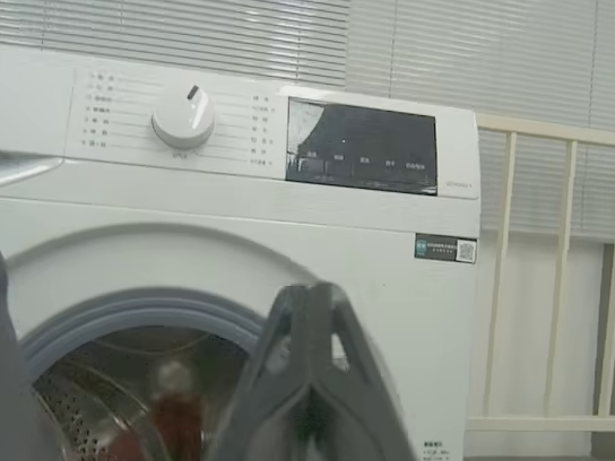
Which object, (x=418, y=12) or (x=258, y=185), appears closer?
(x=258, y=185)

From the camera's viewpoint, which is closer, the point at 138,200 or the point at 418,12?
the point at 138,200

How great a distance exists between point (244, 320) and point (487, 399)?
1.339 metres

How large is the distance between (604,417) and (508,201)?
2.460 ft

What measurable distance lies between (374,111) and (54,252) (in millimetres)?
336

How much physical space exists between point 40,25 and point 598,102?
70.45 inches

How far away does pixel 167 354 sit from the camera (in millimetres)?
871

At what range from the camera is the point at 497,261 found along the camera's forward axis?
65.64 inches

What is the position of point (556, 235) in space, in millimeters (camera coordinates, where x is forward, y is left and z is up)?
(1736, -792, -20)

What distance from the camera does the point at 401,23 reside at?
5.730 feet

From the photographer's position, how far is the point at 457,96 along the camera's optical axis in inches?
69.19

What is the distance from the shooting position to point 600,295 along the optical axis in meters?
1.822

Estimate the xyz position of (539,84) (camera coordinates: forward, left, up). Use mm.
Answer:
(1856, -783, 489)

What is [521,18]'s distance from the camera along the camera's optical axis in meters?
1.839

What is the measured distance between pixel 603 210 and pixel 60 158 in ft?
5.729

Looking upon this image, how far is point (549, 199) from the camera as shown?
5.619 ft

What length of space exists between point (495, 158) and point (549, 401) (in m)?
0.759

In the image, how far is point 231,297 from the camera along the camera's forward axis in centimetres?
53.0

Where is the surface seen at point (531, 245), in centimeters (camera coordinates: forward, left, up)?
(175.4, -72.0, -5.3)

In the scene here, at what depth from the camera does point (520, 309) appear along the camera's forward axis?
68.48 inches
